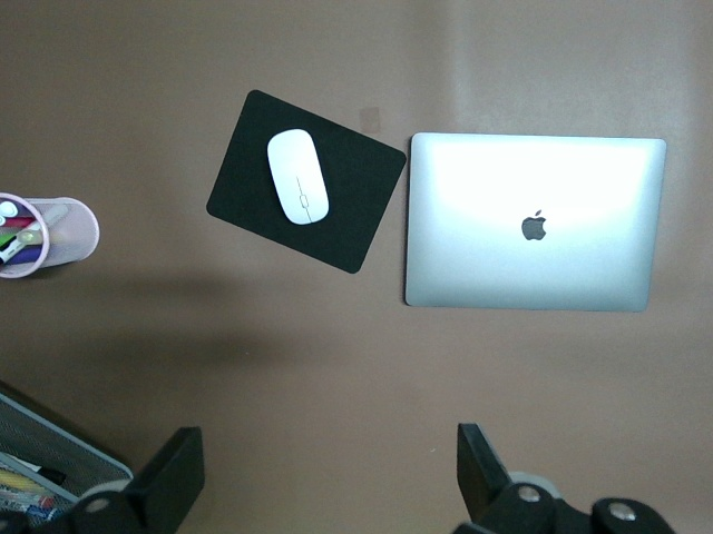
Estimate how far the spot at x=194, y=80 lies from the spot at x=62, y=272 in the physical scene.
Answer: 29.8 centimetres
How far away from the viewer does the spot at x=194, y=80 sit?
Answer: 51.3 centimetres
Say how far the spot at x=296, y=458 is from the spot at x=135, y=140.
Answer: 46.1 centimetres
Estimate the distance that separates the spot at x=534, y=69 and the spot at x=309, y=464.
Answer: 57.7 centimetres
